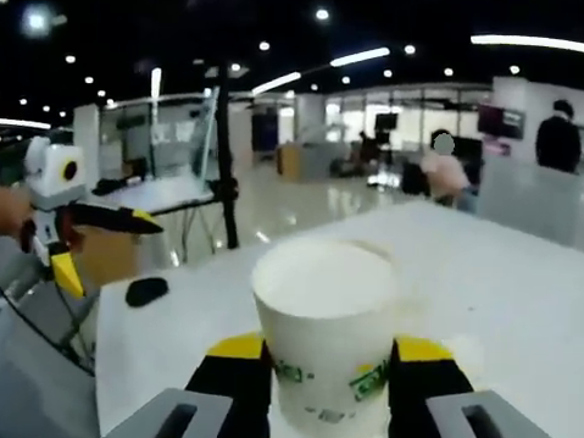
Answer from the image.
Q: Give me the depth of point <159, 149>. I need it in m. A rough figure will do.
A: 5.65 metres
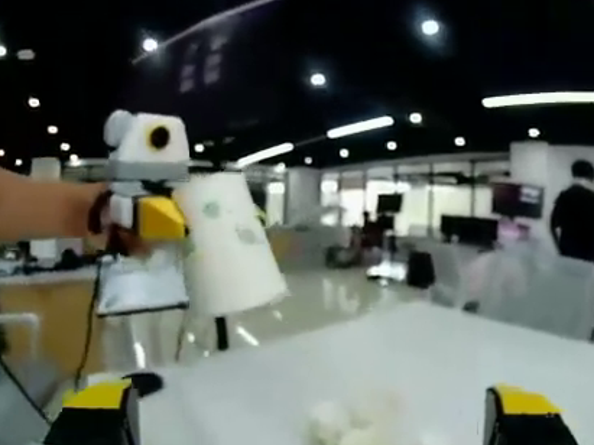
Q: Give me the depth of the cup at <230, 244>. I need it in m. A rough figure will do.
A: 0.18 metres
